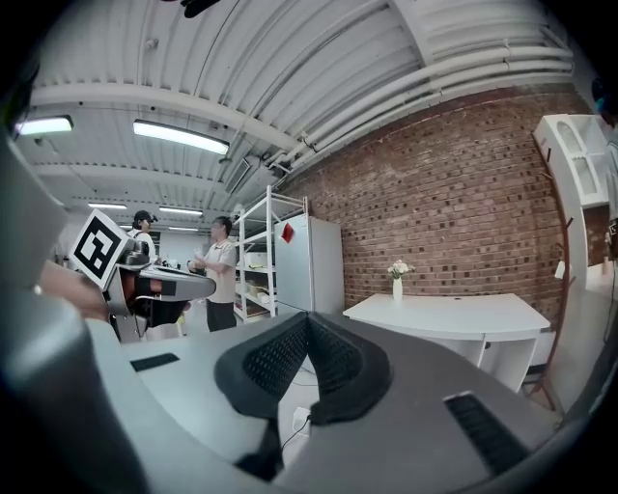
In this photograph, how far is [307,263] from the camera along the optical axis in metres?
1.216

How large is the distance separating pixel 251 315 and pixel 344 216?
2190 mm

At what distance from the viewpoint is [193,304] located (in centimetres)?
329.6

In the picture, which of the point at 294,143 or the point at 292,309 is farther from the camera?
the point at 294,143

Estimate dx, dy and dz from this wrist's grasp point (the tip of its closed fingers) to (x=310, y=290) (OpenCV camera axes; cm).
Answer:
(1.1, 33.9, 108.0)

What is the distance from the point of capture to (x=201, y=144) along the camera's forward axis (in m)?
1.374

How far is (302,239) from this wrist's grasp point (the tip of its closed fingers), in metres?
1.168

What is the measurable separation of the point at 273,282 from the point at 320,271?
27.96 inches

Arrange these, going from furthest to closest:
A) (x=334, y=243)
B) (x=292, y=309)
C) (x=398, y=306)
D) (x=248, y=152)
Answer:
(x=248, y=152)
(x=334, y=243)
(x=292, y=309)
(x=398, y=306)

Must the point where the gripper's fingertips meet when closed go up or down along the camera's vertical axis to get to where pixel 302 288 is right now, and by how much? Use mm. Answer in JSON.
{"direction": "down", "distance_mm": 341}

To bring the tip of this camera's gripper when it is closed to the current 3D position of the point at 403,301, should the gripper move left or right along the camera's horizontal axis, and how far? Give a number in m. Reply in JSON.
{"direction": "right", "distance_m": 0.750}

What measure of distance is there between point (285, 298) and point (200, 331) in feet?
6.923

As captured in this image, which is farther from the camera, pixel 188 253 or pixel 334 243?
pixel 188 253

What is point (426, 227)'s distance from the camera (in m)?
1.062

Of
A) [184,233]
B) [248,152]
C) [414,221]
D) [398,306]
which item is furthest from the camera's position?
[184,233]

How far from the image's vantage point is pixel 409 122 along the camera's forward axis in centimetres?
109.2

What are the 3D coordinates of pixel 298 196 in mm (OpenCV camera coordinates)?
(-181, -777, 2349)

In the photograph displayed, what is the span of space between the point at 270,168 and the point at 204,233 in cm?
505.7

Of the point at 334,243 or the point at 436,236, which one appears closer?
the point at 436,236

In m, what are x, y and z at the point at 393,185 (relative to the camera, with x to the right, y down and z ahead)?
(0.815, -0.566, 1.273)

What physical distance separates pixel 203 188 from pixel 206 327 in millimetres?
3009

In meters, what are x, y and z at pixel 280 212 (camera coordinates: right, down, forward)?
(-0.441, -0.464, 2.161)

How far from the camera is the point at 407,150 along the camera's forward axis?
115.4 cm

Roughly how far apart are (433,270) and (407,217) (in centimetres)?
51.5

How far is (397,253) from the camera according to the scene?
4.075 feet

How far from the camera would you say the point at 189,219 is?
183.99 inches

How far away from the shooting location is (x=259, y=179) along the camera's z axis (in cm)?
254.7
